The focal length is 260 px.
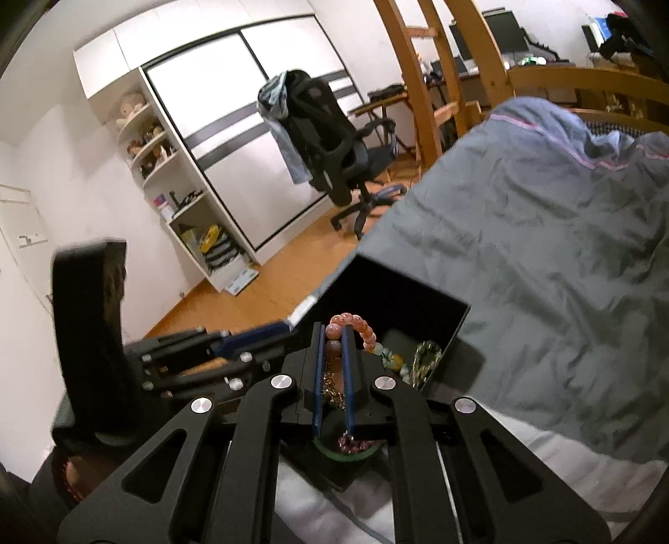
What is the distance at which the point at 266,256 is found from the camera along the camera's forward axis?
6.609 ft

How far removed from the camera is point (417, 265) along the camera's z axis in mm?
293

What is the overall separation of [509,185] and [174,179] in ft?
7.338

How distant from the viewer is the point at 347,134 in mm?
1238

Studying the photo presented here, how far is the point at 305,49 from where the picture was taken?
1.786 metres

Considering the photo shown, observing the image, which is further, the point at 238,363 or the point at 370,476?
the point at 370,476

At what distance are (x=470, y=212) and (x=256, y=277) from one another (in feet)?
5.713

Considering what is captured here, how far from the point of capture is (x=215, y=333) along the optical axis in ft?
0.566

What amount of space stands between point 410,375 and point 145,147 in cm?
225.8

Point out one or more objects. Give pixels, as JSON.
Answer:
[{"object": "pink beaded bracelet", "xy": [356, 324]}]

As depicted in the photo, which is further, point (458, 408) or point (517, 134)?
point (517, 134)

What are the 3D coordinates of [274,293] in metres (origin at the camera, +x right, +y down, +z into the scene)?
(-0.376, 0.138, 1.574)

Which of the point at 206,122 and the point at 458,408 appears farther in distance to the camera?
the point at 206,122

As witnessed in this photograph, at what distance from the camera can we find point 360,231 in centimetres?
155.0

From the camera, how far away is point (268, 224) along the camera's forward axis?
6.674 ft

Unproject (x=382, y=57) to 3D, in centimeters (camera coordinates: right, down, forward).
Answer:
(43.1, -194.4, 173.4)

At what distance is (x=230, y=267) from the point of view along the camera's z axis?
2.013m

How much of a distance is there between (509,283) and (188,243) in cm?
211.8
